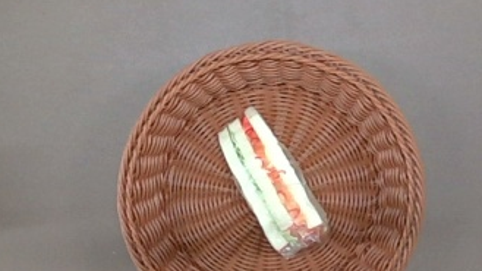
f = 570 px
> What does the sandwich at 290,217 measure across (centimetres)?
5.5 centimetres or so.
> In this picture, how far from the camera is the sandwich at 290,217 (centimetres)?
Roughly 49.3 centimetres from the viewpoint.
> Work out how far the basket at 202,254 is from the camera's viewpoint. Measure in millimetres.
It's about 597 millimetres away.
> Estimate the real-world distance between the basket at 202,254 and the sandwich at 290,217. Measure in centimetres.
Estimated: 14.1 centimetres.
